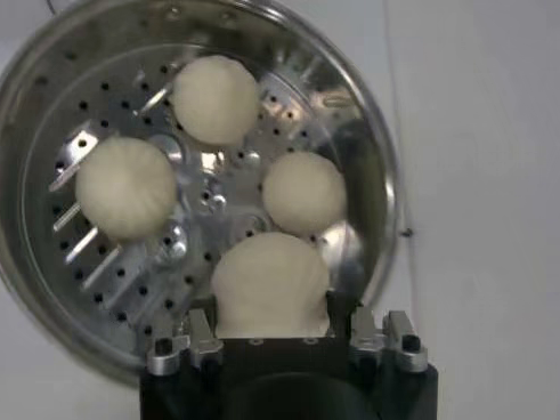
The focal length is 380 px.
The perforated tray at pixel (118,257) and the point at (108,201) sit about 5.5 cm from each other.
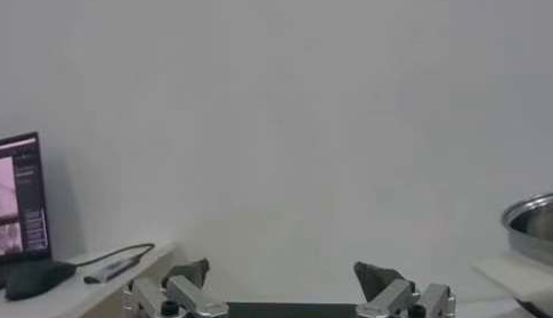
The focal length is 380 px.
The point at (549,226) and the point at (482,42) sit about 35.5 cm from each other.
